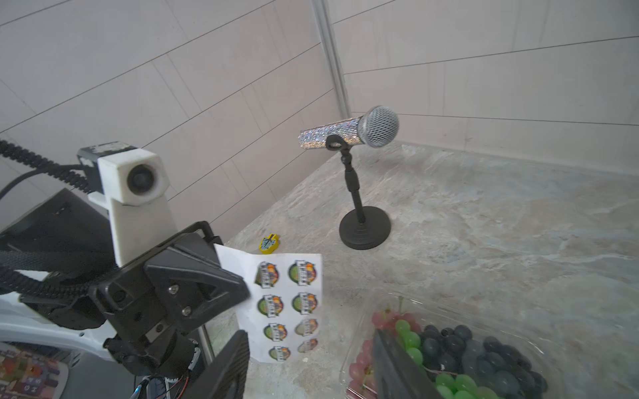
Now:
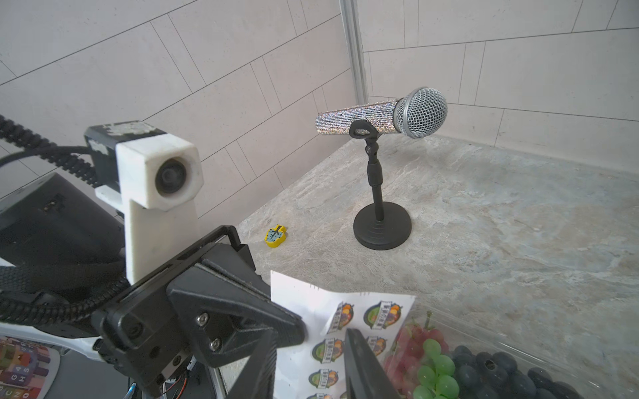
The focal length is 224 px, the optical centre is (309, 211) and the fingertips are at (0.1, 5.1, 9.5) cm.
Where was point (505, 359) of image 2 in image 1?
[462, 330]
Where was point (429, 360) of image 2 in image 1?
[400, 337]
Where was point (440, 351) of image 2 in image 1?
[409, 329]
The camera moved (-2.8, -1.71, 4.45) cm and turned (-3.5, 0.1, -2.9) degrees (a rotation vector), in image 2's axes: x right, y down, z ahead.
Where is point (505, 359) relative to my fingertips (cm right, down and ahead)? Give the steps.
Same point in image 1: (462, 330)
Lens distortion: small
Without the rotation = (462, 330) rotated by (3.5, -0.1, 2.9) degrees = (451, 320)
Disparity in x = 451 - 505 = -54 px
Pixels from centre = 451 - 309 = 142 px
Depth = (focal length * move right - pixels from centre * move ahead) / disparity = (224 * (-2.8) - 142 * 4.45) / (-54) = (-627.2 - 631.9) / (-54) = -1259.1 / (-54) = 23.3 cm
Right of the camera ~ 20.5 cm
Down from the camera ~ 14.3 cm
Offset = (right, down, depth) - fingertips = (20.5, 14.3, 23.3) - (0.1, 5.1, 9.5) = (20.4, 9.2, 13.8) cm
Is that point where the fingertips would close? no
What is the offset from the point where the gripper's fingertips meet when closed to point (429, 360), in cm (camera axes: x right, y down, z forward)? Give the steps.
Same point in image 1: (400, 337)
Lens distortion: small
Without the rotation = (400, 337) rotated by (3.5, -0.1, 2.9) degrees = (391, 324)
Disparity in x = 391 - 429 = -38 px
Pixels from centre = 391 - 309 = 82 px
Depth = (focal length * move right - pixels from centre * move ahead) / disparity = (224 * (-2.8) - 82 * 4.45) / (-38) = (-627.2 - 364.9) / (-38) = -992.1 / (-38) = 26.1 cm
Right of the camera ~ 14.1 cm
Down from the camera ~ 16.2 cm
Offset = (right, down, depth) - fingertips = (14.1, 16.2, 26.1) - (0.1, 5.1, 9.5) = (14.0, 11.1, 16.6) cm
Is that point where the fingertips would close? no
